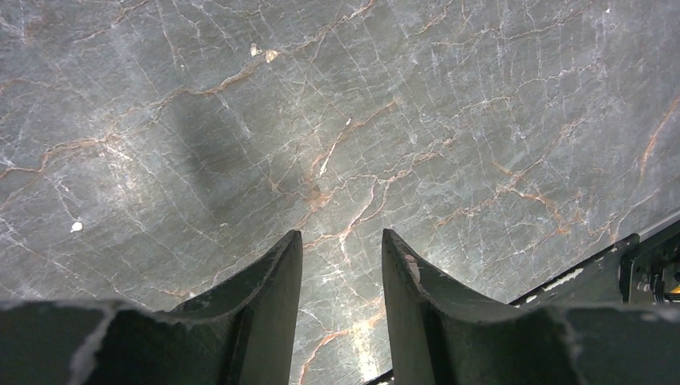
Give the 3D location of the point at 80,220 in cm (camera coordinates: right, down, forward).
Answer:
(-11.1, 1.1, 14.4)

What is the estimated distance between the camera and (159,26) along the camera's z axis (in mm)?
139

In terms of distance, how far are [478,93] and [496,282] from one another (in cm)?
14.0

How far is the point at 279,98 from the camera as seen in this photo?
0.537 feet

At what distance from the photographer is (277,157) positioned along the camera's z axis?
6.70 inches

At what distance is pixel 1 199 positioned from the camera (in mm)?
132

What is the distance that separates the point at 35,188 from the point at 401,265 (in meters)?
0.144

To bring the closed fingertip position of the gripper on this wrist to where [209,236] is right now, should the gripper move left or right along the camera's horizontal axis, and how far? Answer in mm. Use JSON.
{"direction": "left", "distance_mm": 63}

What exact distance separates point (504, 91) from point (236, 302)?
0.207 m

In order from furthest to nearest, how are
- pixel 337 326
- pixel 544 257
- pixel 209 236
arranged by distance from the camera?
pixel 544 257 > pixel 337 326 > pixel 209 236

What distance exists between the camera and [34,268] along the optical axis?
14.2 cm

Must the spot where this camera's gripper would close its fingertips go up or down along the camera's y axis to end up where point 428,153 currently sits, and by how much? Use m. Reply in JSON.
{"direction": "up", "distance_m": 0.042}

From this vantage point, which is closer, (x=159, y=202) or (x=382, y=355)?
(x=159, y=202)

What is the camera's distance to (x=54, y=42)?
12.7 cm

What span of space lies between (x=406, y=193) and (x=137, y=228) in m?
0.140

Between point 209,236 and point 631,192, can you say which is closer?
point 209,236

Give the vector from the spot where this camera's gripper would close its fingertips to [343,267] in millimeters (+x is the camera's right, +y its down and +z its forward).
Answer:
(1, 24, 51)

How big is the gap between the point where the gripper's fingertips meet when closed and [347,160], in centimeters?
5.1

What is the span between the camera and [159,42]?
0.459ft

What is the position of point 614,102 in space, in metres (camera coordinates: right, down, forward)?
(0.205, -0.069, 0.261)

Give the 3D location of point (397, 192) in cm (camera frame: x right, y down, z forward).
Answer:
(3.0, 0.0, 20.3)

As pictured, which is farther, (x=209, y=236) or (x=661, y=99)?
(x=661, y=99)

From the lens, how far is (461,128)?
21.0 centimetres

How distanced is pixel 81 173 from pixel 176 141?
0.039 meters

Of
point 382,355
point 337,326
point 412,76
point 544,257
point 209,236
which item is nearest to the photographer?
point 209,236

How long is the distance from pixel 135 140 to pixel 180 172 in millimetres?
22

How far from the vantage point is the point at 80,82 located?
5.23 inches
